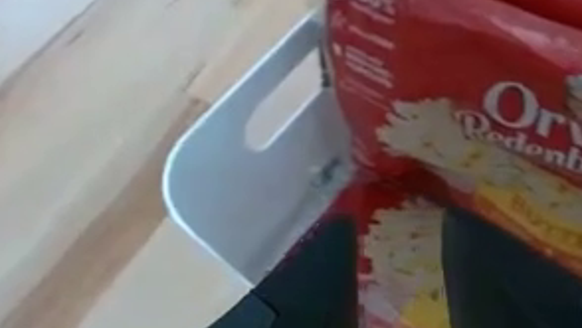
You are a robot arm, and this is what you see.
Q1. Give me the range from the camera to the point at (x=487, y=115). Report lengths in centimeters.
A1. Somewhere near 19.0 cm.

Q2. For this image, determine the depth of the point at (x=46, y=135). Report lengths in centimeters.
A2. Approximately 36.4 cm.

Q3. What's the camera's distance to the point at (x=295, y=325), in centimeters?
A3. I'd say 6.7 cm.

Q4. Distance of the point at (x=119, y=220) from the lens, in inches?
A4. It's roughly 12.6 in from the lens.

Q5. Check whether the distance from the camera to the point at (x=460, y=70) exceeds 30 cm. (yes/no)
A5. no

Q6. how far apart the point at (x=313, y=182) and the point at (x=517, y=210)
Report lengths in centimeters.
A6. It's about 9.1 cm.

